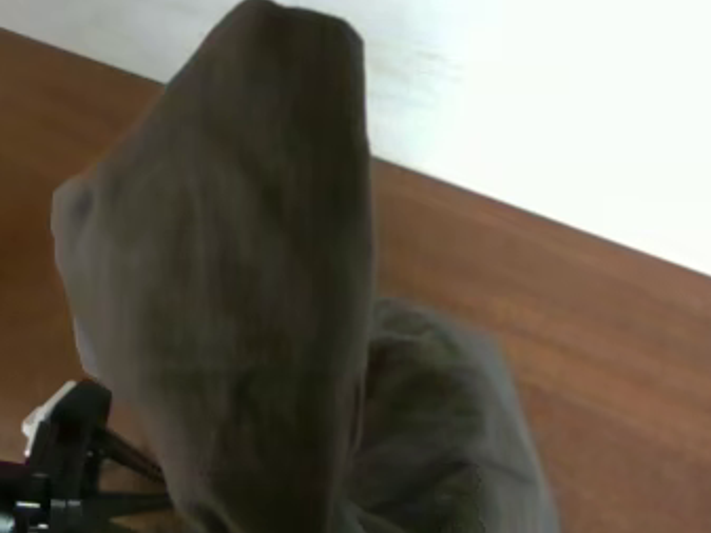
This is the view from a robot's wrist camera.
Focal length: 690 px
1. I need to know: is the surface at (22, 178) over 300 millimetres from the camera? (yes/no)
yes
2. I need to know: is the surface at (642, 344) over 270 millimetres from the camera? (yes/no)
yes
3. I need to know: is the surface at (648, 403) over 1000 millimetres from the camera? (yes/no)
no
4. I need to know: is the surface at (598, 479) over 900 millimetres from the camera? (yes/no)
no
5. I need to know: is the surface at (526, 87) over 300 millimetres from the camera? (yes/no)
yes
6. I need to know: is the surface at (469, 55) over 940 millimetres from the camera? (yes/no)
no
